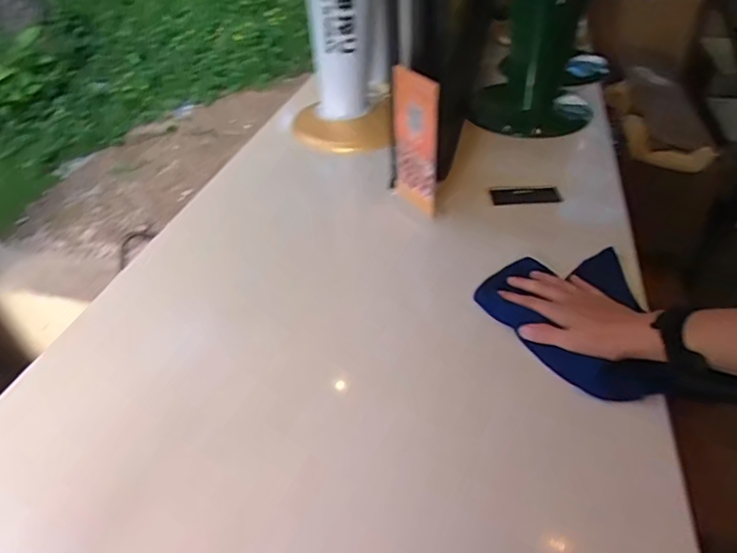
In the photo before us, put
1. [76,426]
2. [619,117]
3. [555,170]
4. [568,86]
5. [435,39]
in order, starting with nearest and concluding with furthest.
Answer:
[76,426]
[435,39]
[555,170]
[568,86]
[619,117]

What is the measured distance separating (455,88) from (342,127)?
219 mm

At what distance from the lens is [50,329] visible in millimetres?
2057

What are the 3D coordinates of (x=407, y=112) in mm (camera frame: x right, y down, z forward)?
(55, -231, 734)

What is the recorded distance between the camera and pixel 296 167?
98.4 centimetres

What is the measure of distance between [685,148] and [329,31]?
0.97 meters

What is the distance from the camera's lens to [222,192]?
94.9 centimetres

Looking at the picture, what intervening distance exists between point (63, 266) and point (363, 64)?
1.72 meters

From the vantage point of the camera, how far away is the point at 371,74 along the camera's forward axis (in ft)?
3.42

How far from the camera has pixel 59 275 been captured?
210.5 centimetres

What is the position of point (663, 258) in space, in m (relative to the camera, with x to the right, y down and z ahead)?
(0.873, -0.055, 1.553)

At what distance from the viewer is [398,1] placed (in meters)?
0.70

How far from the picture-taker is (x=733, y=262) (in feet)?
5.04

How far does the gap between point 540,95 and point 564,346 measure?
2.075ft

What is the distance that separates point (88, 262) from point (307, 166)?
5.077ft

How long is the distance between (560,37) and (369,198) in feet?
1.94

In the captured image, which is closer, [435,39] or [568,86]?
[435,39]

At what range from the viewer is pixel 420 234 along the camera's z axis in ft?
2.73

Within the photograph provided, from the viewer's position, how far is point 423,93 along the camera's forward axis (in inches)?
26.65

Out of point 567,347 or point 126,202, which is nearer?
point 567,347

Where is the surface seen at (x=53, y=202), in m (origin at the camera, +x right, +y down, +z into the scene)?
(-1.429, -0.338, 2.367)

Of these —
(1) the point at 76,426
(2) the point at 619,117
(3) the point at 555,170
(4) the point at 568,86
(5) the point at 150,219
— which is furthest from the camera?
(5) the point at 150,219
